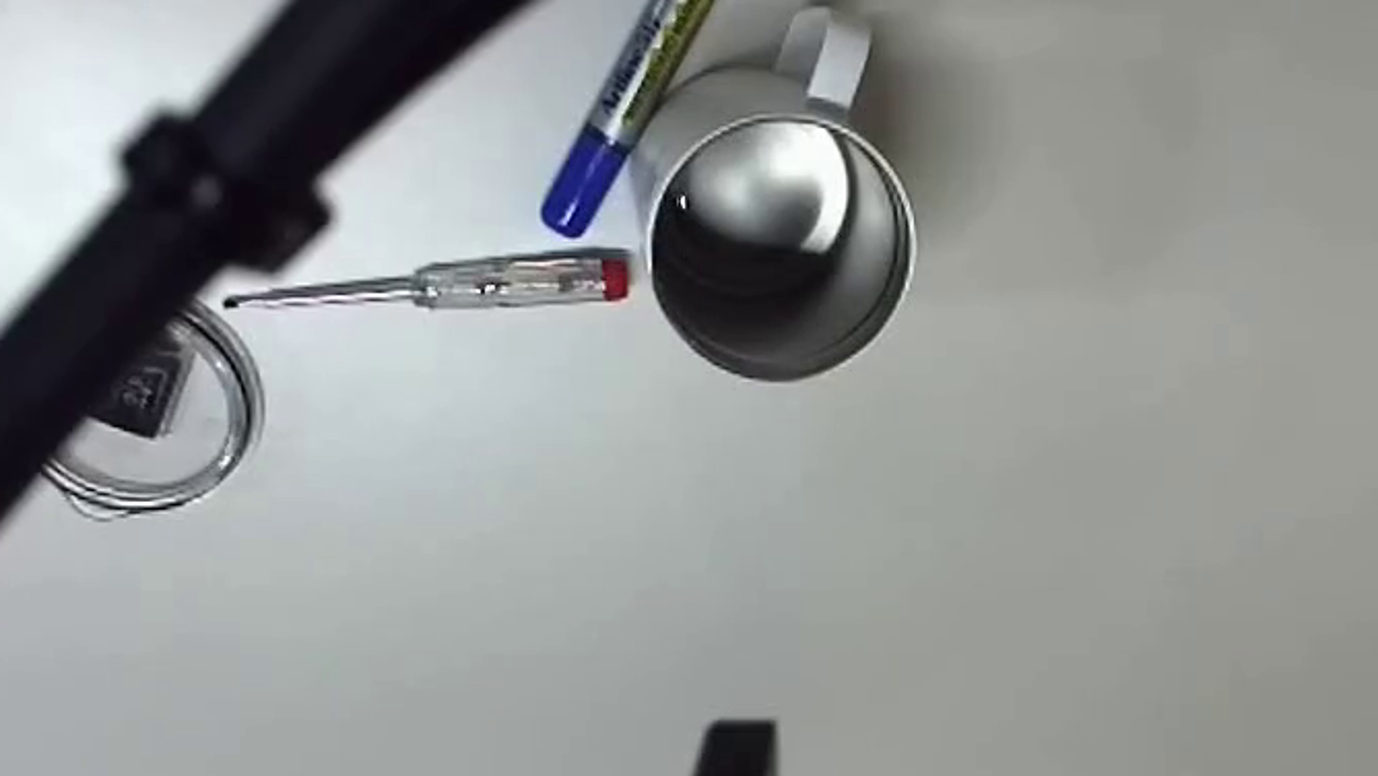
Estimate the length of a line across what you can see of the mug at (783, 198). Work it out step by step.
Physical size: about 9.0 cm
Opposite edges: (644, 232), (893, 172)
Size in pixels = sqrt((893 - 644)^2 + (232 - 172)^2) = 256 px
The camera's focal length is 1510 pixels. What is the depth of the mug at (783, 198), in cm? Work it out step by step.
Depth = focal length * physical size / size in pixels = 1510 * 9.0 / 256 = 53.1 cm
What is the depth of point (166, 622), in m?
0.582
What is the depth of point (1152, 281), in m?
0.608
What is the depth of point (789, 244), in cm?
56.4
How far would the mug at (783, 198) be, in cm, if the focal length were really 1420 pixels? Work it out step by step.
Depth = focal length * physical size / size in pixels = 1420 * 9.0 / 256 = 49.9 cm
